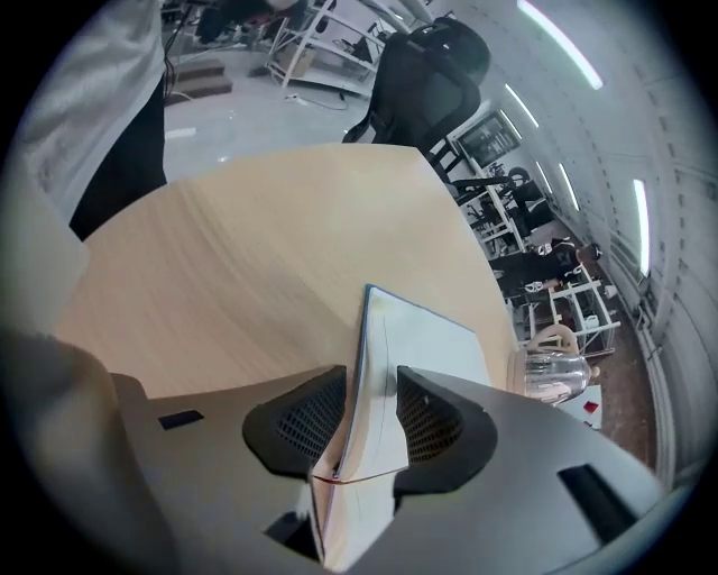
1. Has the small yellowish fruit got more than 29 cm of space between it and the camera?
small yellowish fruit not found
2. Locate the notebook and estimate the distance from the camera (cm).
[420, 336], 15.6 cm
